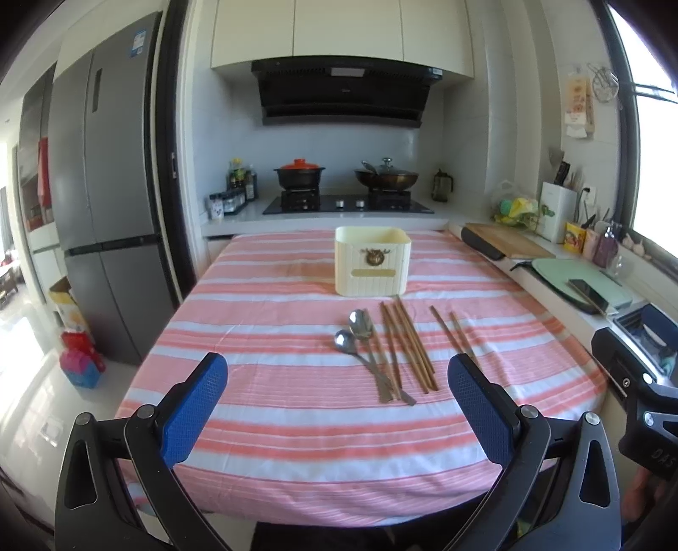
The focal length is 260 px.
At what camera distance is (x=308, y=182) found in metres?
1.16

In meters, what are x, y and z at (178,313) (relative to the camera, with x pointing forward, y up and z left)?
(0.505, -0.072, 0.355)

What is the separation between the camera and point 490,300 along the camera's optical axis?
551 millimetres

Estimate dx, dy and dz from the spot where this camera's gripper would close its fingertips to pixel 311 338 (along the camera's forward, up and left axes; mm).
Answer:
(322, -67, 45)

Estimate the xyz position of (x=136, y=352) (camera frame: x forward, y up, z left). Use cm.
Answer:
(114.8, -41.5, 116.6)

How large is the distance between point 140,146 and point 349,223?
3.021ft

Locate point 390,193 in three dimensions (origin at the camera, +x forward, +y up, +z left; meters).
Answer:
(1.203, 0.422, -0.257)

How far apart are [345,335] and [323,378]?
8.4 centimetres

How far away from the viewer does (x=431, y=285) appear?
617 millimetres

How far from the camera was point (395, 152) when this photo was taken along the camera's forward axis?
1.40m

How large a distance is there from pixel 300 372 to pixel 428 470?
233 mm

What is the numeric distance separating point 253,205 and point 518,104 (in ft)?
4.75

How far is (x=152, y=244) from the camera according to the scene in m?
0.89

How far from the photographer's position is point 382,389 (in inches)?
13.65

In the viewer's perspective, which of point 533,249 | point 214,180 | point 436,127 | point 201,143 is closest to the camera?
point 533,249

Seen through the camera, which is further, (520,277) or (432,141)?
(432,141)

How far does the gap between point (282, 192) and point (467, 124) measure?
1.02m

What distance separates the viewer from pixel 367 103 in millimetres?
1139

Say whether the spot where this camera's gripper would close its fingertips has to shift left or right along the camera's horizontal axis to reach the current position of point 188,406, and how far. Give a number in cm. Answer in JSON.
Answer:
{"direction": "left", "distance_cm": 5.1}

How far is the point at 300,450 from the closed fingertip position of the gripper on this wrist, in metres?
0.21

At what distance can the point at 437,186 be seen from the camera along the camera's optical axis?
1.40m

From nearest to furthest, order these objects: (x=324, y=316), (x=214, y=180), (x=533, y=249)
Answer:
(x=324, y=316), (x=533, y=249), (x=214, y=180)

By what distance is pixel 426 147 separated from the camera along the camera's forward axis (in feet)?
4.55

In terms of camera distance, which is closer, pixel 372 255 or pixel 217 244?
pixel 372 255

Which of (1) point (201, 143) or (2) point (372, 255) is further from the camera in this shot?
(1) point (201, 143)

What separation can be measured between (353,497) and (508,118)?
1449 mm

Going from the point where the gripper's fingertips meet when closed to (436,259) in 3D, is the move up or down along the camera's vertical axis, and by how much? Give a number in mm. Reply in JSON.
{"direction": "up", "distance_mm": 98}
